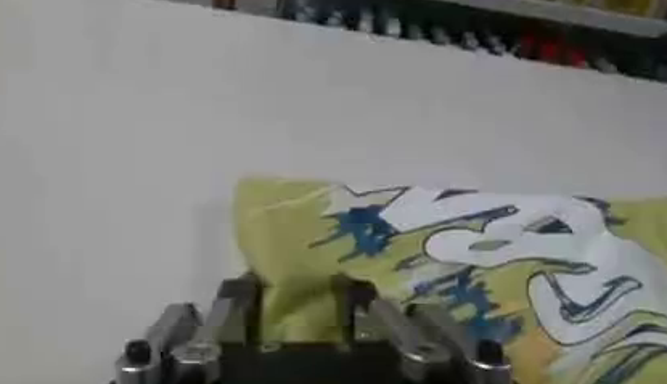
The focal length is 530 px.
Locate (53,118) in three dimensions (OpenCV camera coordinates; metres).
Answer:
(-0.160, -0.042, 0.284)

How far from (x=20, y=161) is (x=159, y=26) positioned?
209 mm

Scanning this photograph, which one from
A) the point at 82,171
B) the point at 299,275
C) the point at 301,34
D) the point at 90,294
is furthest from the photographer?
the point at 301,34

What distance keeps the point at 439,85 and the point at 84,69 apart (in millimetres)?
263

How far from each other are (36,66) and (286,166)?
0.187 metres

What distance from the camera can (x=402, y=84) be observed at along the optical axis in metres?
0.412

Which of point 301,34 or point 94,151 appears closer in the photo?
point 94,151

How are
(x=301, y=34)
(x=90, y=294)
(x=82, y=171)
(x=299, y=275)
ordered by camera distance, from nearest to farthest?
(x=90, y=294)
(x=299, y=275)
(x=82, y=171)
(x=301, y=34)

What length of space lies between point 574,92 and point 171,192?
0.355 meters

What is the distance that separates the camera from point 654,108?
1.531ft

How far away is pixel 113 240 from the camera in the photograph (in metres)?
0.221

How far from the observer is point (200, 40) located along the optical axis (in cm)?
40.9

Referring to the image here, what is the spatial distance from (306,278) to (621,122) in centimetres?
31.8

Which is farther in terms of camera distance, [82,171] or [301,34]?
[301,34]

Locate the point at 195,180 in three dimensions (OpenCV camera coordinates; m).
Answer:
(-0.071, -0.006, 0.266)

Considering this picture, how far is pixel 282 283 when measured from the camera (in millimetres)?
220

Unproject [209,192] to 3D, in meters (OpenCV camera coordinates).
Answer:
(-0.062, 0.000, 0.261)

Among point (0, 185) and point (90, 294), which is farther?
point (0, 185)

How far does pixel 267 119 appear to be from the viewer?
0.329m

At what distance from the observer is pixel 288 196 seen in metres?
0.267

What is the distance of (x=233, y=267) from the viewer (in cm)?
22.7

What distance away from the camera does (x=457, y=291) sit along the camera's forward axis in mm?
240

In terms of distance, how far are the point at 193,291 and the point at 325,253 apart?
0.062m
